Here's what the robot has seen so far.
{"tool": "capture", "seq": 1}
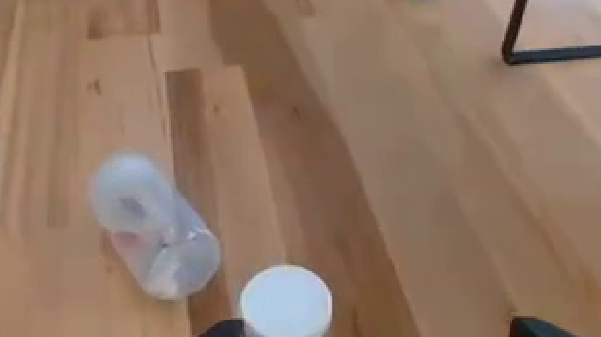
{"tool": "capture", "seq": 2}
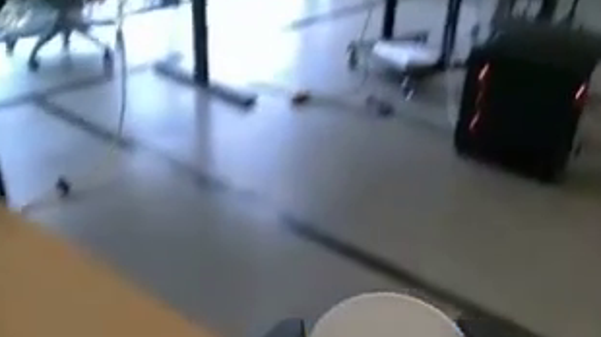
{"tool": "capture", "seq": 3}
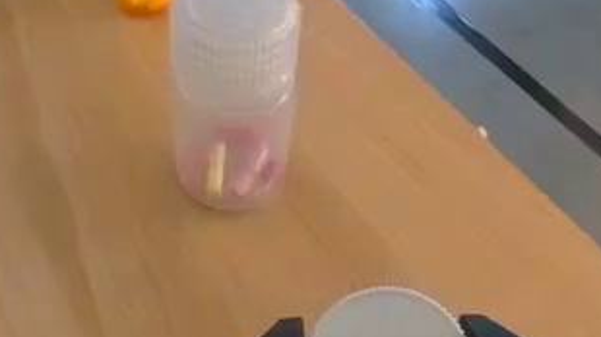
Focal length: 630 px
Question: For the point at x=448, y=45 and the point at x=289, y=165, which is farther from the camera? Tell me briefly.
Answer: The point at x=448, y=45 is farther.

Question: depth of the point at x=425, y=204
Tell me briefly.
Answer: 201 mm or so.

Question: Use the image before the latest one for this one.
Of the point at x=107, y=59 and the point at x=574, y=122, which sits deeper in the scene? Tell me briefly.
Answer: The point at x=107, y=59 is more distant.

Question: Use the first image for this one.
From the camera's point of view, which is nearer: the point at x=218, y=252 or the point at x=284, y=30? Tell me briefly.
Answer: The nearer one is the point at x=218, y=252.

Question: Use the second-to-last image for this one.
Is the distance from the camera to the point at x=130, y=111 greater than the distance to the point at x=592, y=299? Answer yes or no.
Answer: yes

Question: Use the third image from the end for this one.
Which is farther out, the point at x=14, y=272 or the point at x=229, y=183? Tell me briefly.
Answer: I think the point at x=229, y=183.

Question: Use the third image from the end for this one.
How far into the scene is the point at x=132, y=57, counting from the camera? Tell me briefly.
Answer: The camera is 379 mm from the point at x=132, y=57.

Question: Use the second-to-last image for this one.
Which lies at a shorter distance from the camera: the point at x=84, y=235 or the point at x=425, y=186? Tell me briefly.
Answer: The point at x=84, y=235, it seems.

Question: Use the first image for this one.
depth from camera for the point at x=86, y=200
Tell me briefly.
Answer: I'd say 290 mm.

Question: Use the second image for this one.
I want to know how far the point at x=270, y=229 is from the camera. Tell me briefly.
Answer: It's about 2207 mm away.

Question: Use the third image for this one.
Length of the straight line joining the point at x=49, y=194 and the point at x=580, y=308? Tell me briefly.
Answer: About 161 mm.

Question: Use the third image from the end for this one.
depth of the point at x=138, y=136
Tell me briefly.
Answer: It's 325 mm away.

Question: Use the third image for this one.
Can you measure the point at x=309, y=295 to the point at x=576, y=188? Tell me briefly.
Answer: roughly 1607 mm

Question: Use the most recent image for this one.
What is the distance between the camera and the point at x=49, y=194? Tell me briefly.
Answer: It's 187 mm away.

